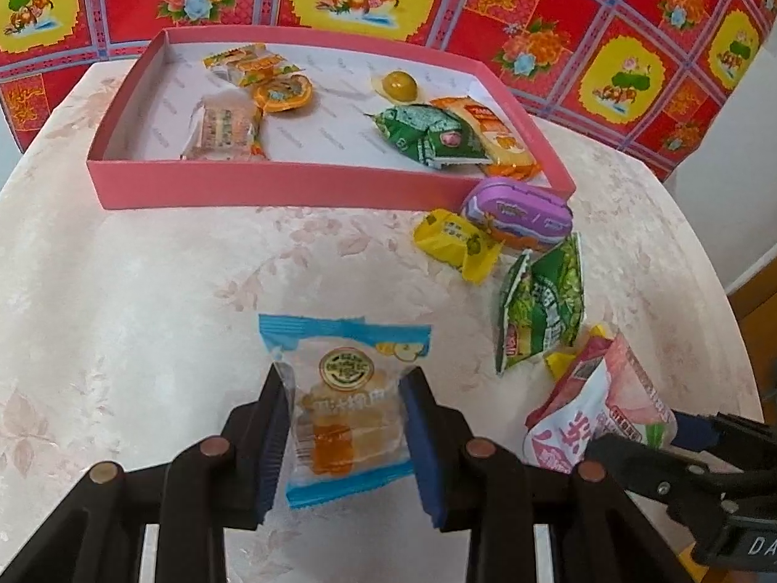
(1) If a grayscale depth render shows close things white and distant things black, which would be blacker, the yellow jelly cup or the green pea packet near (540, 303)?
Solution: the yellow jelly cup
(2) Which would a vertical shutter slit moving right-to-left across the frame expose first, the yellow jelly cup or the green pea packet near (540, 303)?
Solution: the green pea packet
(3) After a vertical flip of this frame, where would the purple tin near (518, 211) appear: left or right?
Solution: right
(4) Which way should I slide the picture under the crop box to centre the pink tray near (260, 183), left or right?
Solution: right
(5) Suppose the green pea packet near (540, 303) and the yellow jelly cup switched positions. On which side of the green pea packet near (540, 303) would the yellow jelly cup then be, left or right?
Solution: right
